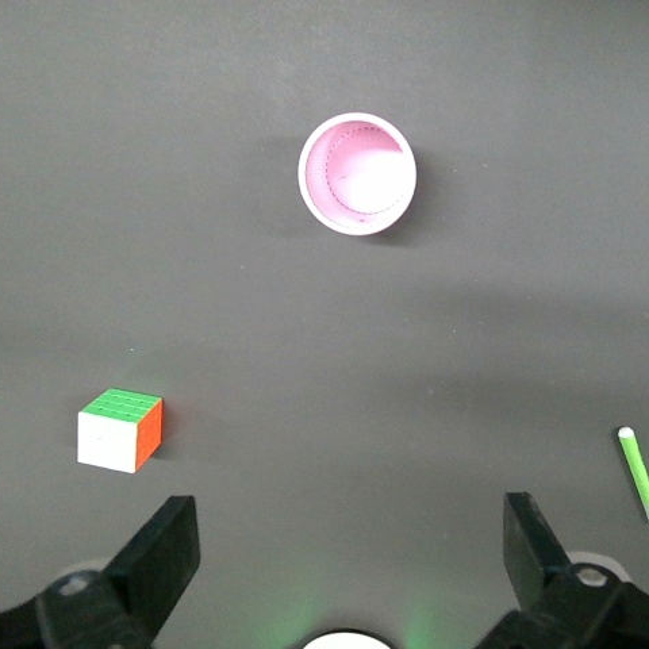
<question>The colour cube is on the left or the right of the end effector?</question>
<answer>left</answer>
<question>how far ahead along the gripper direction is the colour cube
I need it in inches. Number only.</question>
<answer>14.0</answer>
